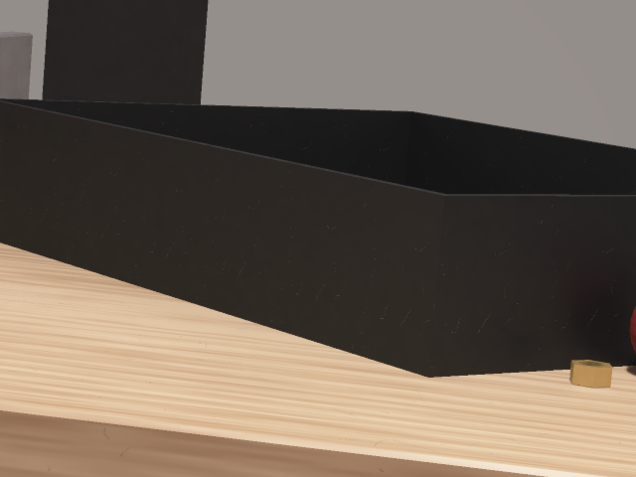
What's the z-distance of the nut at [590, 374] from the camera, in cm? Answer in JSON. -> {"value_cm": 93.7}
depth of the spot at [599, 272]
In cm, please. Answer in JSON. -> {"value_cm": 97.9}
The spot at [489, 125] vs the spot at [105, 470]: is the first one nearer the camera? Answer in JSON. -> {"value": false}
Checking: how far is the spot at [531, 455] from my camera right now, in cm? Answer in JSON. -> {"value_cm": 79.8}
